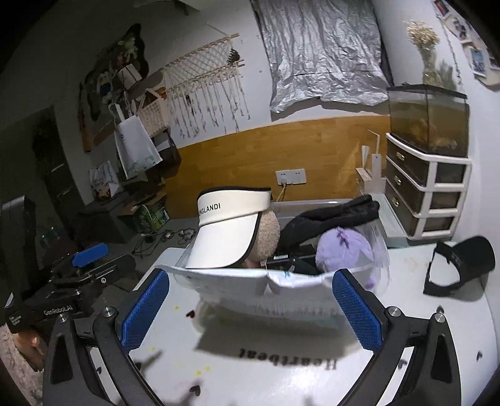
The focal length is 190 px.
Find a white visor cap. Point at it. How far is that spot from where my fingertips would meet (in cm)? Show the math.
Where the fingertips would meet: at (253, 267), depth ≈ 12.9 cm
White visor cap: at (230, 212), depth ≈ 34.1 cm
Forward = object depth - fingertip depth = 34.1 - 12.9 = 21.2 cm
Right of the fingertips ≈ -4.0 cm
Down from the fingertips ≈ -4.1 cm
Distance = √(forward² + right² + down²) = √(21.2² + (-4.0)² + (-4.1)²) = 22.0 cm
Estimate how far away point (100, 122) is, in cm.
123.9
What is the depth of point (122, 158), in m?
1.079
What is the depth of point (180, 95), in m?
0.985
